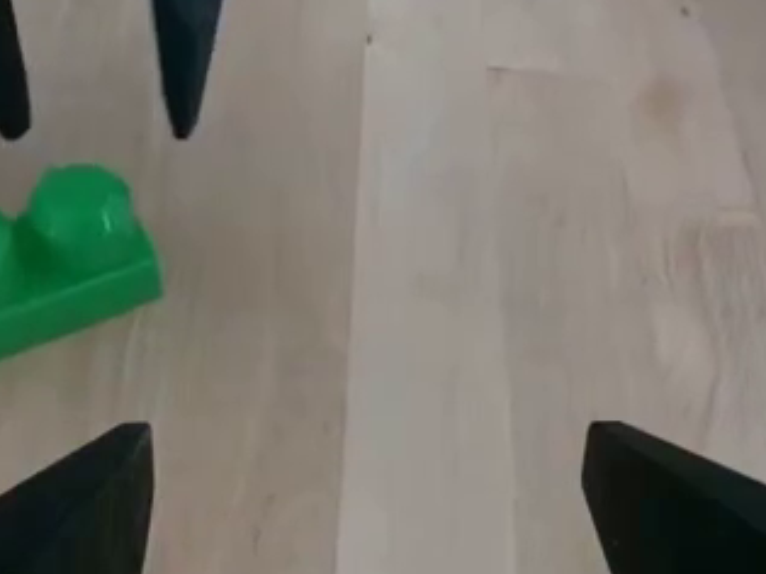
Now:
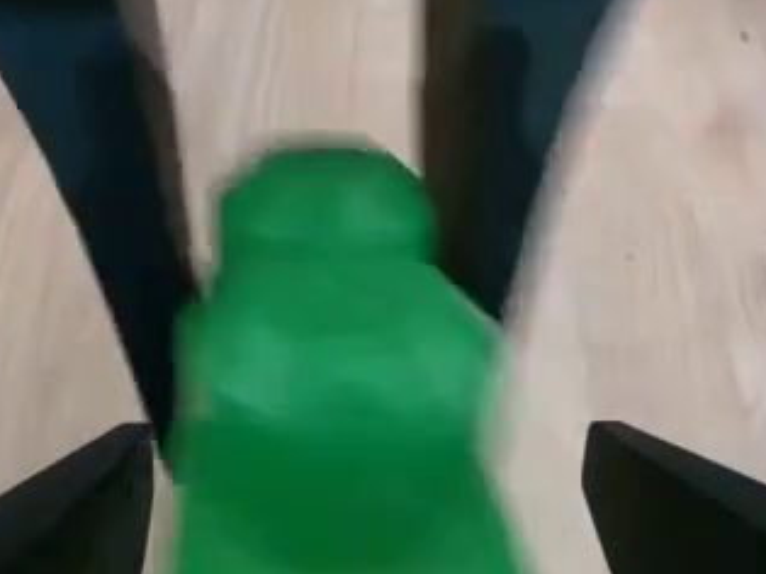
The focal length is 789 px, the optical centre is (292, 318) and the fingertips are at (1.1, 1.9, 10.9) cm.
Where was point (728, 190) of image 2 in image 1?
[661, 161]
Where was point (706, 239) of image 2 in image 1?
[636, 208]
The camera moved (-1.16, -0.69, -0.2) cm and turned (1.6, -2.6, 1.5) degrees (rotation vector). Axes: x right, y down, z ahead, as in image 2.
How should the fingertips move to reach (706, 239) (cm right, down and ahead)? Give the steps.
Match in image 1: (636, 208)
Lens distortion: small
With the camera's turn undone = (636, 208) rotated by (-1.6, 2.6, -1.5) degrees = (675, 219)
Parallax in x = 675 - 706 = -31 px
Pixels from centre = 675 - 292 = 383 px
Depth = (focal length × move right - pixels from centre × move ahead) / parallax = (789 × (-1.16) - 383 × (-0.2)) / (-31) = (-915.24 - (-76.6)) / (-31) = -838.64 / (-31) = 27.1 cm
Right of the camera = (x - centre x) × depth / focal length = (706 - 292) × 27.1 / 789 = 14.2 cm
Down from the camera = (y - centre y) × depth / focal length = (239 - 318) × 27.1 / 789 = -2.7 cm
Offset = (right, down, depth) - fingertips = (14.2, -2.7, 27.1) - (1.1, 1.9, 10.9) = (13.1, -4.6, 16.2) cm
Between the fingers? no
